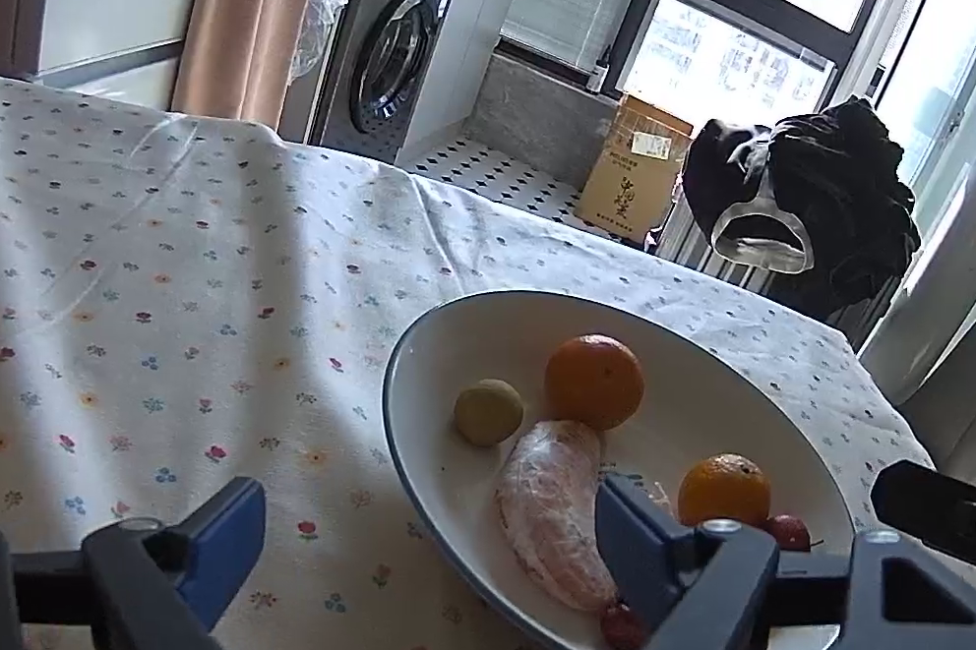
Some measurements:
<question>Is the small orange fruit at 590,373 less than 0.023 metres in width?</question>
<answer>no</answer>
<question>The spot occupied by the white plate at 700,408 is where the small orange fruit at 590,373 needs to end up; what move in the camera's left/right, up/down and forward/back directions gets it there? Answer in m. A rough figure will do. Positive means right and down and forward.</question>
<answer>[+0.06, +0.02, +0.03]</answer>
